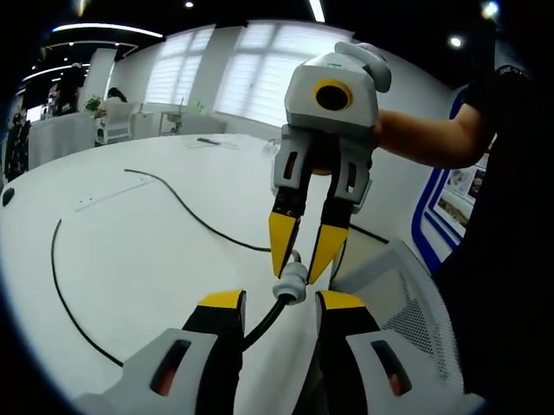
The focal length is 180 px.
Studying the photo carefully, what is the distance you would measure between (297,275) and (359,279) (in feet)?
0.778

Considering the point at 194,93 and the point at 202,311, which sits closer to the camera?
the point at 202,311

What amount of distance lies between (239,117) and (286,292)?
9.459 feet

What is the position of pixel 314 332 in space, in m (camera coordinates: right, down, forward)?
(0.054, 0.191, 0.236)

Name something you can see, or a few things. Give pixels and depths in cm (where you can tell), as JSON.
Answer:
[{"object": "cable", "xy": [265, 323]}, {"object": "gland", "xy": [289, 281], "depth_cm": 12.0}]

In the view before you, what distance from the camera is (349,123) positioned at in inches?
5.01

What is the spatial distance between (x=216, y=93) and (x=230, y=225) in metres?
3.013

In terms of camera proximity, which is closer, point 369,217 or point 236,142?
point 236,142

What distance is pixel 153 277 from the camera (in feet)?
0.747

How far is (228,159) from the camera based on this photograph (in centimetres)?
90.9

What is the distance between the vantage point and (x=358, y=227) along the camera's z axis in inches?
95.23

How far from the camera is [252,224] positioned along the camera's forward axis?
1.497ft

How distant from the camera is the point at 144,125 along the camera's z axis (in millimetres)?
2474

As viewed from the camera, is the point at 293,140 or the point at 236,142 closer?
the point at 293,140

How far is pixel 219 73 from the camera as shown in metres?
2.351

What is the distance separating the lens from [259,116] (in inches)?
95.59

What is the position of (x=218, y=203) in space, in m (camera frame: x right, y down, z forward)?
(-0.171, -0.018, 0.492)

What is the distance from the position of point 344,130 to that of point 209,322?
0.164 meters
